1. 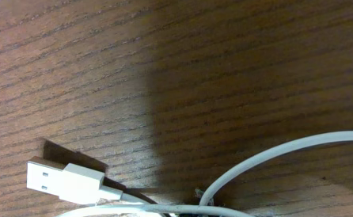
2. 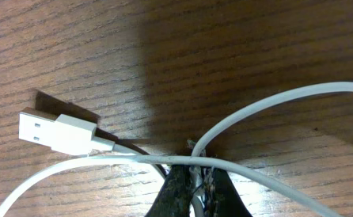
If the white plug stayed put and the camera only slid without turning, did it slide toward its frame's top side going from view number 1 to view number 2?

no

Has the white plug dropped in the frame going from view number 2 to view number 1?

yes

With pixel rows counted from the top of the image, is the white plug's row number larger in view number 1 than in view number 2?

yes

